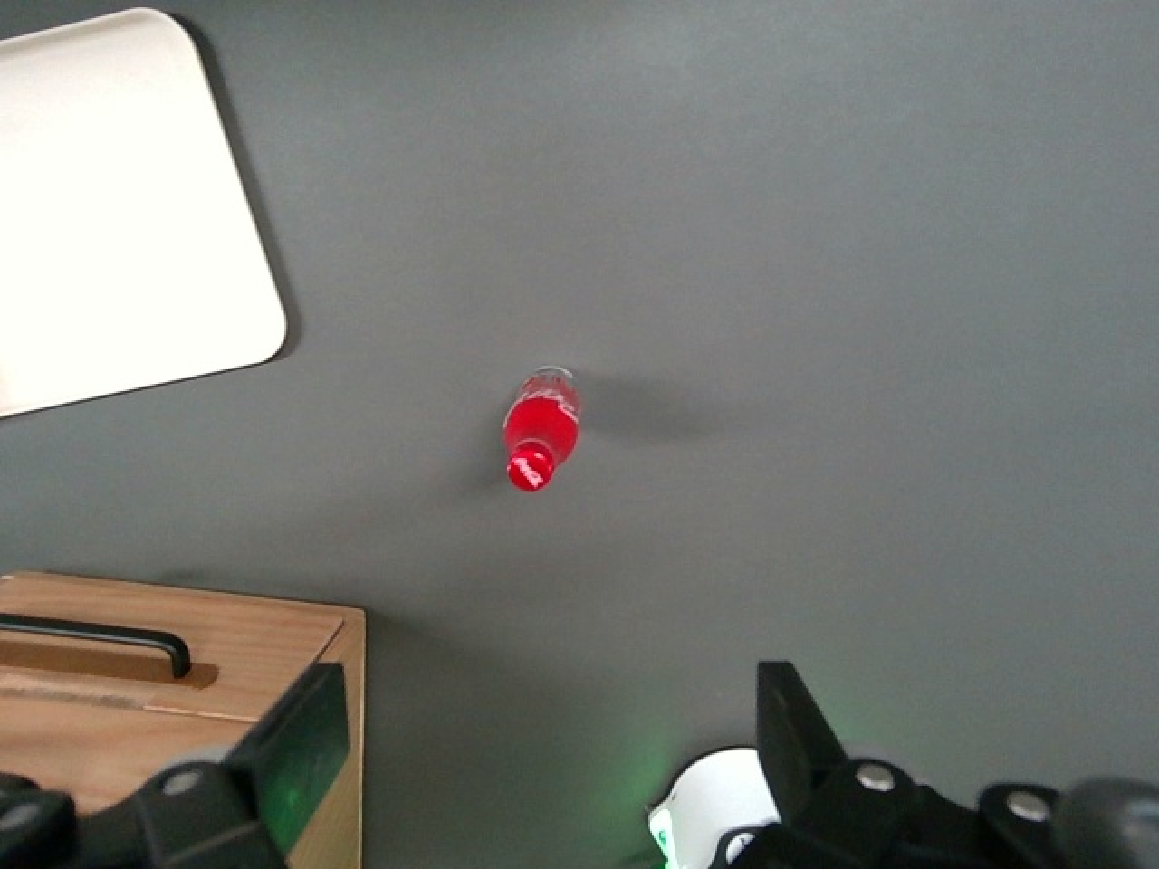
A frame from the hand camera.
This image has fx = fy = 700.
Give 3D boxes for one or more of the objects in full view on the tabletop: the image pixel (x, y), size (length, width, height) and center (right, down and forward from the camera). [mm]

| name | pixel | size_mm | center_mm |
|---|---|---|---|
| red bottle | [540, 426] | [50, 49, 155] | [-26, -11, 511] |

